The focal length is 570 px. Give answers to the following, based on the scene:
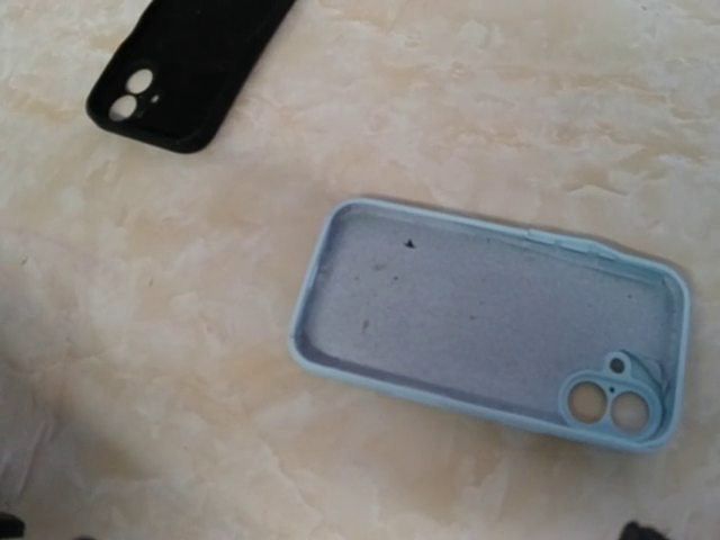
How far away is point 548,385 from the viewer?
213 millimetres

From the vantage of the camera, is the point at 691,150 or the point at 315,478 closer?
the point at 315,478

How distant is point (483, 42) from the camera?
0.27 m

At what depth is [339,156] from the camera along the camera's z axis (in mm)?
258

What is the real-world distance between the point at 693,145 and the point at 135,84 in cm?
28.1

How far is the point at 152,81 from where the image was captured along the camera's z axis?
28.4cm

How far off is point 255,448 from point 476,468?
85 millimetres

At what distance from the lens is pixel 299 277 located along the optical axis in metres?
0.24

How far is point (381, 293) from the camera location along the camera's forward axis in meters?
0.23

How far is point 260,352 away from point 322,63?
0.15m

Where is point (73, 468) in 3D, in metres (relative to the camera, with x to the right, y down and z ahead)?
(-0.119, 0.084, 0.222)

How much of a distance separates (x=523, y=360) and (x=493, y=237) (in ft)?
0.17

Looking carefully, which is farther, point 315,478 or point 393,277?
point 393,277

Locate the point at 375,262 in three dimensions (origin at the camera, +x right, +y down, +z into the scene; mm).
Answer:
(9, -3, 236)

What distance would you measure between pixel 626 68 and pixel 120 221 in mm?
256

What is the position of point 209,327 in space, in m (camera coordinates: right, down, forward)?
(-0.061, 0.024, 0.237)

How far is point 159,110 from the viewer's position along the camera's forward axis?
27.6cm

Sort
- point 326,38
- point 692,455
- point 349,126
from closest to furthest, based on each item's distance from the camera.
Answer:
point 692,455 → point 349,126 → point 326,38

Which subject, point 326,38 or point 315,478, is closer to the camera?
point 315,478

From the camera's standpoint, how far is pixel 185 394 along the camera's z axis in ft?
0.75

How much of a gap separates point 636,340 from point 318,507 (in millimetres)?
140

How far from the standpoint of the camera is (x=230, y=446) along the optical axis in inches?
8.62

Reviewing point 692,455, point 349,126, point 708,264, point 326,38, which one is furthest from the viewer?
point 326,38
